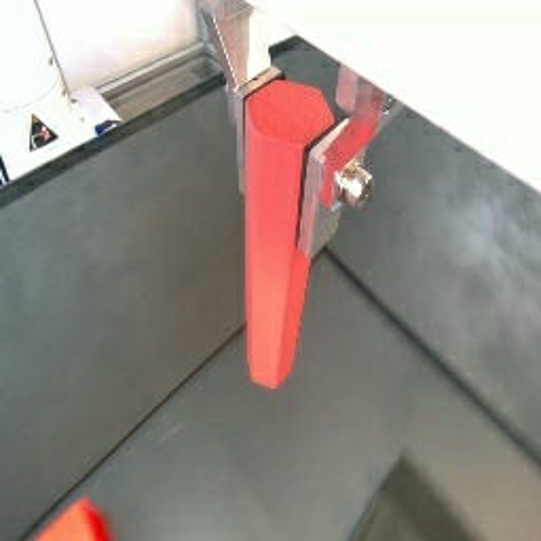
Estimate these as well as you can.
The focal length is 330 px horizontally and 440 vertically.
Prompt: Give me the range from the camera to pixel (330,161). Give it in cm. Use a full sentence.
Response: Looking through the camera, pixel (330,161) is about 10.9 cm away.

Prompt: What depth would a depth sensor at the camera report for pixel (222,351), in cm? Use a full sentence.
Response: Pixel (222,351) sits 41.2 cm from the camera.

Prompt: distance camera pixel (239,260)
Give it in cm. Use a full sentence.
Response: In this image, the depth of pixel (239,260) is roughly 41.6 cm.

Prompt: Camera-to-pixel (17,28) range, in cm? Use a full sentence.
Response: Pixel (17,28) is at a depth of 37.4 cm.

